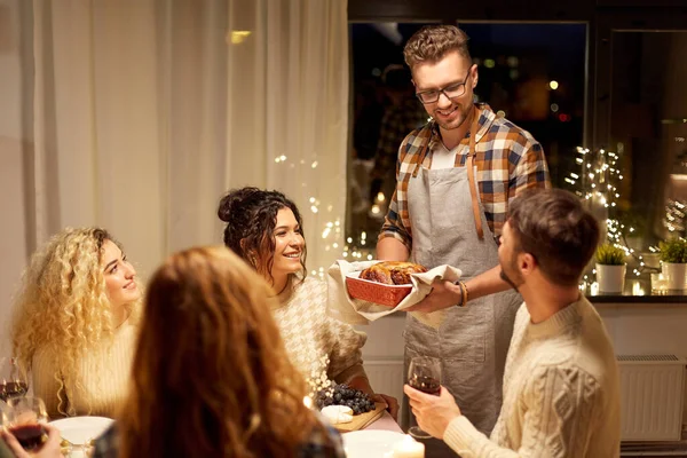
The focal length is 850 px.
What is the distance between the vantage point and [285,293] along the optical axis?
281cm

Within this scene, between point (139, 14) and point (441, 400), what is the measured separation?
2.35 m

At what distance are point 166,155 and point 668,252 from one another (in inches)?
92.3

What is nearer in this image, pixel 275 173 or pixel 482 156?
pixel 482 156

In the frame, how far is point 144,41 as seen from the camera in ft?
11.9

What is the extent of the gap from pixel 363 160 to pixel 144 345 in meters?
2.94

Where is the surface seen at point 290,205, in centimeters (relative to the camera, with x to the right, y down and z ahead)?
(-18, -8, 288)

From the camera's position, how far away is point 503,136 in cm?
275

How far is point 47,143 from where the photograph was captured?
366 centimetres

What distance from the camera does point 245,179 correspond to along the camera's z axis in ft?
12.1

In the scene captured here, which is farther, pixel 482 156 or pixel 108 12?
pixel 108 12

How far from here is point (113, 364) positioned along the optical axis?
2.69m

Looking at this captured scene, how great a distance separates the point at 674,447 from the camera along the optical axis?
13.0ft

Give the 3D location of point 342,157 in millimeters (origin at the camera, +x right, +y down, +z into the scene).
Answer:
(-2, -311, 3691)

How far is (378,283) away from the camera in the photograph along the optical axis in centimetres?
234

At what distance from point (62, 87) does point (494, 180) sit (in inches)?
75.5

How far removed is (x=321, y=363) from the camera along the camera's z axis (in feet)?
8.77

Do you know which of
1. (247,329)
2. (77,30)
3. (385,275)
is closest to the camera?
(247,329)

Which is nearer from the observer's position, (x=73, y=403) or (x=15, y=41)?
(x=73, y=403)

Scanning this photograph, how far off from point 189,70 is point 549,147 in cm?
176

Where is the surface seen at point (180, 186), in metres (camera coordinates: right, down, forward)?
(-0.71, -0.19, 3.69)

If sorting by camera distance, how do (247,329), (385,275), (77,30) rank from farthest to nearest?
(77,30), (385,275), (247,329)

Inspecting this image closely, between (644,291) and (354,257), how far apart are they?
1.36m
